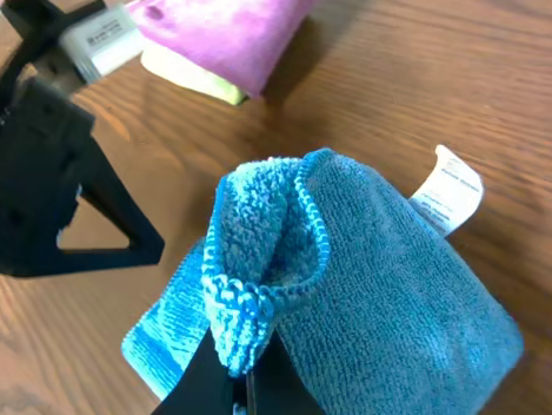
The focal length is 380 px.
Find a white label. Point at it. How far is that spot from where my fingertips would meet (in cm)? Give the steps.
Where the fingertips would meet: at (238, 341), depth ≈ 9.5 cm
White label: at (451, 188), depth ≈ 22.3 cm
Ahead = object depth − fingertip depth = 22.3 − 9.5 = 12.8 cm
Right of the fingertips ≈ 12.5 cm
Down from the fingertips ≈ -4.3 cm
Distance = √(ahead² + right² + down²) = √(12.8² + 12.5² + (-4.3)²) = 18.4 cm
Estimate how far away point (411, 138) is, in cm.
25.2
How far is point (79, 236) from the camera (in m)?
0.317
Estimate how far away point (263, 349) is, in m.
0.070
